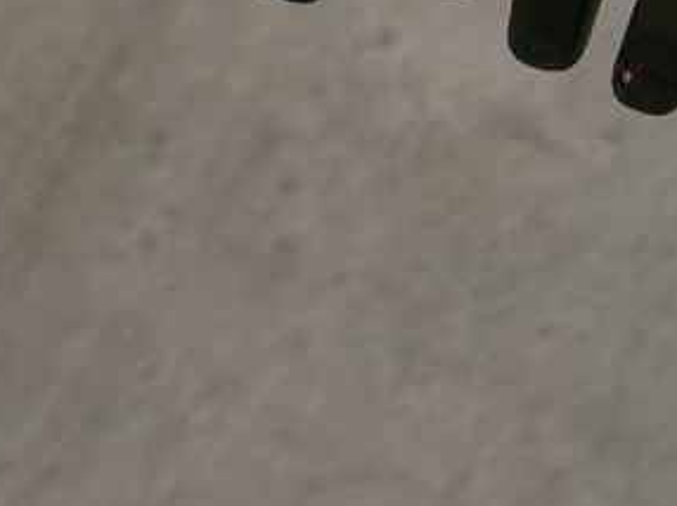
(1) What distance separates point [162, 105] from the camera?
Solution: around 27.7 inches
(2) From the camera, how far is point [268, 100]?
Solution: around 27.8 inches
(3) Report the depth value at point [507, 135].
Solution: around 27.7 inches
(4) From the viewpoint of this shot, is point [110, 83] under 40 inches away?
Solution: yes
